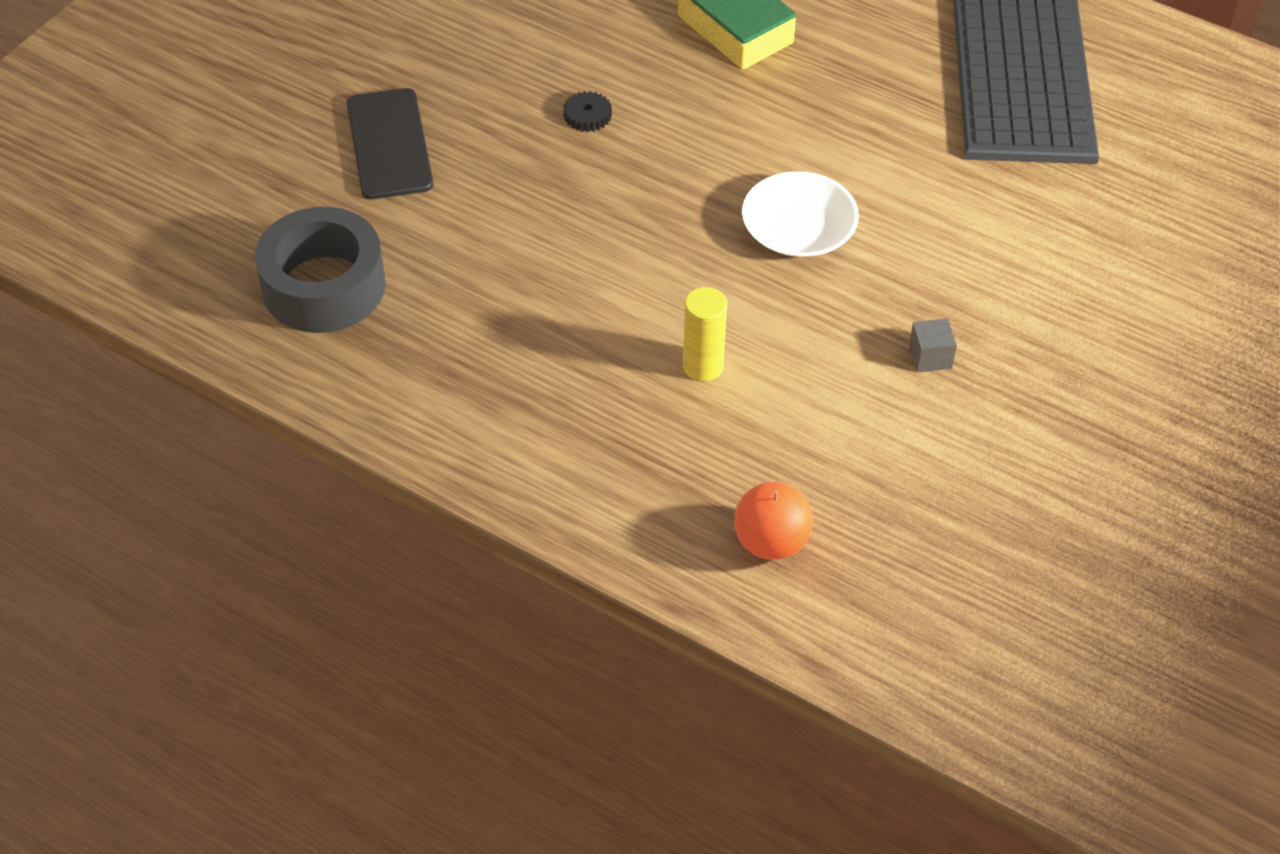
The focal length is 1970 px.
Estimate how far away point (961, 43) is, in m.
2.039
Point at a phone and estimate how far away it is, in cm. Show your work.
Position in the image: (389, 143)
Endpoints: (354, 149), (424, 137)
Size in pixels = sqrt((424 - 354)^2 + (149 - 137)^2) = 71 px
Actual size ≈ 7.0 cm
Depth = focal length * actual size / size in pixels = 1970 * 7.0 / 71 = 194.2 cm
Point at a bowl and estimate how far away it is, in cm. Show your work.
Position in the image: (800, 214)
Endpoints: (743, 214), (857, 214)
Size in pixels = 857 - 743 = 114 px
Actual size ≈ 10.9 cm
Depth = focal length * actual size / size in pixels = 1970 * 10.9 / 114 = 188.4 cm
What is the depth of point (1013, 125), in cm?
196.0
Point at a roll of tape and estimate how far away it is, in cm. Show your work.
Position in the image: (310, 243)
Endpoints: (260, 281), (381, 257)
Size in pixels = sqrt((381 - 260)^2 + (281 - 257)^2) = 123 px
Actual size ≈ 11.2 cm
Depth = focal length * actual size / size in pixels = 1970 * 11.2 / 123 = 179.4 cm
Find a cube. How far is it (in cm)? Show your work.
Position in the image: (932, 345)
Endpoints: (929, 320), (935, 370)
Size in pixels = sqrt((935 - 929)^2 + (370 - 320)^2) = 50 px
Actual size ≈ 4.6 cm
Depth = focal length * actual size / size in pixels = 1970 * 4.6 / 50 = 181.2 cm
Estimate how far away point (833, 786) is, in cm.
228.9
